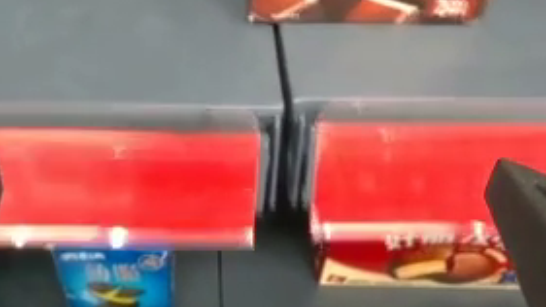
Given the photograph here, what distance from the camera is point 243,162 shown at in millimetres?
224

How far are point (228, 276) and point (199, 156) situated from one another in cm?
43.9

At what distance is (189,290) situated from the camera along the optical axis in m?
0.628

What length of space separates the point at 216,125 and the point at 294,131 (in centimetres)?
2.8

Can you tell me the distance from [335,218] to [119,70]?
0.316ft

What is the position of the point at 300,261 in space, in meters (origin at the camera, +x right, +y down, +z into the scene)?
(0.026, 0.112, 0.662)

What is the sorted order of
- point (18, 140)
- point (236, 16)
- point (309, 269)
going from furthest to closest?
1. point (309, 269)
2. point (236, 16)
3. point (18, 140)

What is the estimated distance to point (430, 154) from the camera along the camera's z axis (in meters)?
0.232

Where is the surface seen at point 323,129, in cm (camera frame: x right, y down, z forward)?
(1.6, -0.8, 22.2)

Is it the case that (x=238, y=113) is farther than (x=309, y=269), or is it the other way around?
(x=309, y=269)

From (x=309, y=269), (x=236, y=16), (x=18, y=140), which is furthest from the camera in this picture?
(x=309, y=269)

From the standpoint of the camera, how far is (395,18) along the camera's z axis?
0.833 ft

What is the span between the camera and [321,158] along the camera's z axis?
227mm

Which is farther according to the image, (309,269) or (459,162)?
(309,269)

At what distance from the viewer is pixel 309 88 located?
229 millimetres

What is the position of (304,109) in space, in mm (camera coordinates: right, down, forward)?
(10, -15, 225)

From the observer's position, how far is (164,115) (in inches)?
8.56

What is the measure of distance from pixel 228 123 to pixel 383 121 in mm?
55

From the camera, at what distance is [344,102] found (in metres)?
0.226

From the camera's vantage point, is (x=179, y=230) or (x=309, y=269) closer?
(x=179, y=230)

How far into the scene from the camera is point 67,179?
0.221 m

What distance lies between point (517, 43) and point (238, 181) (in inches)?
4.71

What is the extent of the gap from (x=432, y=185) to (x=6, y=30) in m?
0.170
